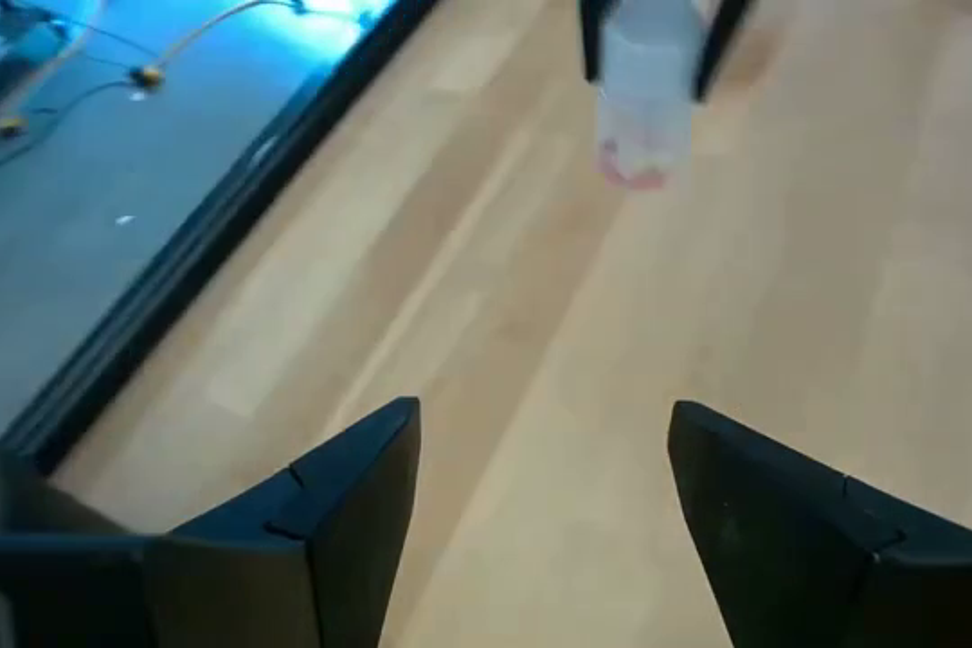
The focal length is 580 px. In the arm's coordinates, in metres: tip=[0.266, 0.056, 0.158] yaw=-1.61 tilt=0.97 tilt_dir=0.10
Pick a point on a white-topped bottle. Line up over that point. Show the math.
White-topped bottle: at (652, 27)
Going straight down, the gripper lands at: (597, 599)
Gap right in the picture: about 0.040 m
Gap up in the picture: about 0.138 m
Picture right, in the arm's axes = (cos(yaw), sin(yaw)) = (cos(-1.61), sin(-1.61)) = (-0.039, -0.999)
Picture up, in the arm's axes = (-sin(yaw), cos(yaw)) = (0.999, -0.039)
Move = gap right * picture right + gap up * picture up = 0.040 * (-0.039, -0.999) + 0.138 * (0.999, -0.039) = (0.136, -0.045) m
Goal = tip + move = (0.266, 0.056) + (0.136, -0.045) = (0.402, 0.011) m
Distance to move = sqrt(0.136^2 + (-0.045)^2) = 0.143 m
Lined up before moving (within 0.02 m)? 0.143 >= 0.02, so no
